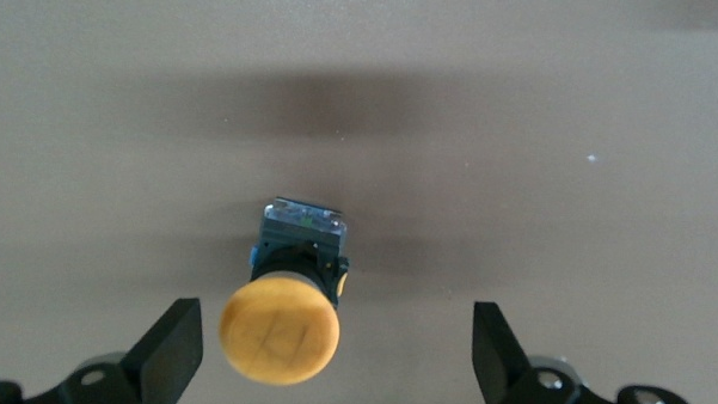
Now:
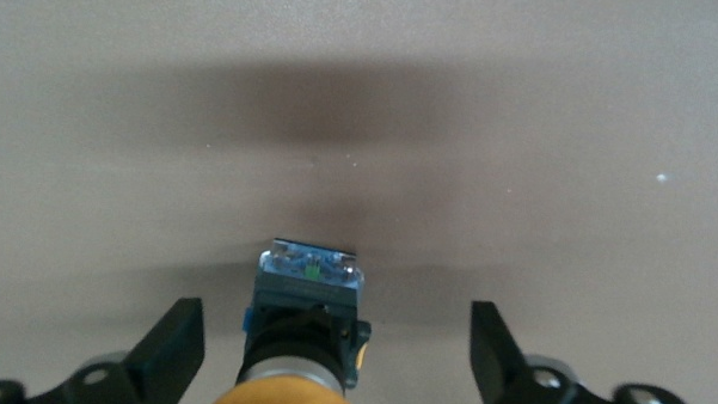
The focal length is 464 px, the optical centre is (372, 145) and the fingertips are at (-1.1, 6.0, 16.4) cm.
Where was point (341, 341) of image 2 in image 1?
[326, 272]
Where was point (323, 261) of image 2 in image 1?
[315, 215]
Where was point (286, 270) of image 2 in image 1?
[285, 219]
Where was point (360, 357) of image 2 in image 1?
[340, 286]
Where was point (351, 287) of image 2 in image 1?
[336, 233]
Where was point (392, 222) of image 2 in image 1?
[371, 188]
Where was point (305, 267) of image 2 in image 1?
[300, 218]
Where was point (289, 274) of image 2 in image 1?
[287, 221]
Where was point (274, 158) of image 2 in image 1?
[273, 140]
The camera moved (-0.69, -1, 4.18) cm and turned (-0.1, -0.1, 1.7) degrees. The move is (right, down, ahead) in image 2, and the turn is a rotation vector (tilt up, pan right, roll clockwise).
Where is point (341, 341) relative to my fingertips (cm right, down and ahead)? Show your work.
Same point in image 1: (326, 272)
Lens distortion: small
Corrected for the turn = (326, 272) rotated by (0.1, 0.1, -1.7) degrees = (331, 272)
Parallax in y = 272 - 341 = -69 px
Pixels from centre = 272 - 145 = 127 px
Depth = (focal length * move down - pixels from centre * move ahead) / parallax = (464 * (-1) - 127 * 4.18) / (-69) = (-464 - 530.86) / (-69) = -994.86 / (-69) = 14.4 cm
Right of the camera = (x - centre x) * depth / focal length = (341 - 372) * 14.4 / 464 = -1.0 cm
Down from the camera = (y - centre y) * depth / focal length = (341 - 145) * 14.4 / 464 = 6.1 cm
Offset = (right, down, depth) - fingertips = (-1.0, 6.1, 14.4) - (-1.1, 6.0, 16.4) = (0.1, 0.1, -2.0) cm
Between the fingers? yes
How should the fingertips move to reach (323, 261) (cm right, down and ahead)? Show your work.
Same point in image 1: (315, 215)
Lens distortion: small
Corrected for the turn = (315, 215) rotated by (0.1, 0.1, -1.7) degrees = (318, 216)
Parallax in y = 216 - 261 = -45 px
Pixels from centre = 216 - 145 = 71 px
Depth = (focal length * move down - pixels from centre * move ahead) / parallax = (464 * (-1) - 71 * 4.18) / (-45) = (-464 - 296.78) / (-45) = -760.78 / (-45) = 16.9 cm
Right of the camera = (x - centre x) * depth / focal length = (323 - 372) * 16.9 / 464 = -1.8 cm
Down from the camera = (y - centre y) * depth / focal length = (261 - 145) * 16.9 / 464 = 4.2 cm
Offset = (right, down, depth) - fingertips = (-1.8, 4.2, 16.9) - (-1.1, 6.0, 16.4) = (-0.7, -1.8, 0.5) cm
Between the fingers? maybe
